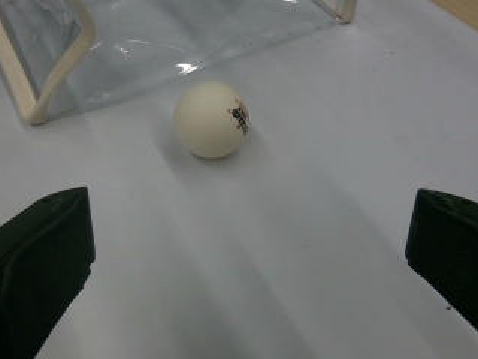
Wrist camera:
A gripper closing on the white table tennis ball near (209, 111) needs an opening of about 3.6cm.
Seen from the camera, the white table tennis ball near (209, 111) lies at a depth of 15.6cm.
